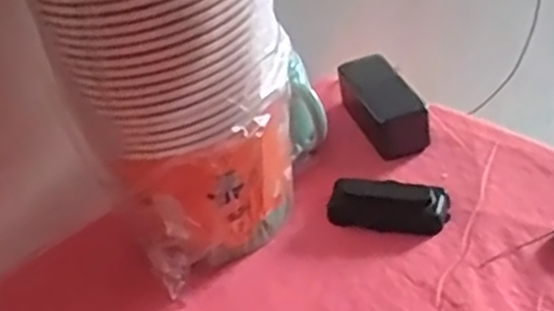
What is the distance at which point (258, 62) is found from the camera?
0.554 meters

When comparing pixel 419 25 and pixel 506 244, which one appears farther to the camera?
pixel 419 25

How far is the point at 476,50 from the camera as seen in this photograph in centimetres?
112.0

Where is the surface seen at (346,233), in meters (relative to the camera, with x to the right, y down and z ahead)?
(0.063, 0.070, 0.656)

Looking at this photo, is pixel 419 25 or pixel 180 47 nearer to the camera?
pixel 180 47

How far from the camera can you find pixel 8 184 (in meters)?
0.721

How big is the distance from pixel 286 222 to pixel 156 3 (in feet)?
0.810

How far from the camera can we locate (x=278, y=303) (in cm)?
60.3

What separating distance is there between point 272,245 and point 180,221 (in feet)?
0.301

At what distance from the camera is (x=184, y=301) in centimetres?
62.8

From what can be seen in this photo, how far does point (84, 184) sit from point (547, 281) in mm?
433

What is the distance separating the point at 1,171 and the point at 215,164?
0.819ft

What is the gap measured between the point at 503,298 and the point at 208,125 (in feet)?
0.876

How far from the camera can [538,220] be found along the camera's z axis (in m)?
0.627

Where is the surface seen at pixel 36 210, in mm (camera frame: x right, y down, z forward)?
(-226, 53, 722)

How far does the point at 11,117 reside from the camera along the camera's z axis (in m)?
0.720

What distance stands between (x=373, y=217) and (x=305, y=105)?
0.130 m

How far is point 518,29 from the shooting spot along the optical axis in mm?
1014

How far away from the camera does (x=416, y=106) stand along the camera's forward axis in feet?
2.313

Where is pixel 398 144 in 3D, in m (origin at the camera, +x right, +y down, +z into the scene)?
(0.120, -0.011, 0.722)

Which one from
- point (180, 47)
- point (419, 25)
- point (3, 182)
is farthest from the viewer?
point (419, 25)

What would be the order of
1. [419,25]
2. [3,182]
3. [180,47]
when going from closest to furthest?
[180,47] < [3,182] < [419,25]
